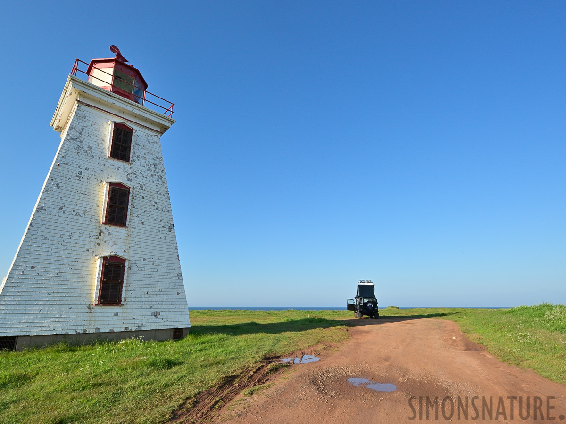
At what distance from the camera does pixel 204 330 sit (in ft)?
60.6

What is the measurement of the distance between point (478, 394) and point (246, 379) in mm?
5666

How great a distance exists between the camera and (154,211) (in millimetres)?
15880

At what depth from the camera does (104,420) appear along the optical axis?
5696 mm

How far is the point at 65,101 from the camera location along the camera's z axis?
15.2 metres

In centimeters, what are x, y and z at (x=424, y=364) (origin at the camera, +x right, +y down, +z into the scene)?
(463, 507, 1087)

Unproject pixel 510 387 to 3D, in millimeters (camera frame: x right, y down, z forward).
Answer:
(5782, 4485, 8527)

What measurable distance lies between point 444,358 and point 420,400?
5.39 m

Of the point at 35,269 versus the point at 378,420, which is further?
the point at 35,269

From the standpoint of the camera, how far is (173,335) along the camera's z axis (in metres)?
15.4

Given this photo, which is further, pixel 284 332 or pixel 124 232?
pixel 284 332

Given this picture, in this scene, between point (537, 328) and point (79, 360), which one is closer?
point (79, 360)

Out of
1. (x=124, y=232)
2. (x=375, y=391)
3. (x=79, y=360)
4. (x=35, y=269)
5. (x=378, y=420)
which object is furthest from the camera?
(x=124, y=232)

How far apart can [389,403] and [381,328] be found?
1511 cm

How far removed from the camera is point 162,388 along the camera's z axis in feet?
24.5

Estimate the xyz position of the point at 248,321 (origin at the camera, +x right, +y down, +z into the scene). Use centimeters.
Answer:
(-302, 926, 2699)

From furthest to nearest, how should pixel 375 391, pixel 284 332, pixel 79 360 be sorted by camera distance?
pixel 284 332
pixel 79 360
pixel 375 391

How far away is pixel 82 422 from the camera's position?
564cm

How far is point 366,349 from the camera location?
44.5 ft

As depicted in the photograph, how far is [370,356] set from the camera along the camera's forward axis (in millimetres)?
11965

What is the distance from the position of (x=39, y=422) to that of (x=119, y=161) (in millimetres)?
12262

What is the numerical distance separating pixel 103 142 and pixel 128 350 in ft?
31.9

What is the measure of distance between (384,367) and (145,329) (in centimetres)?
1030
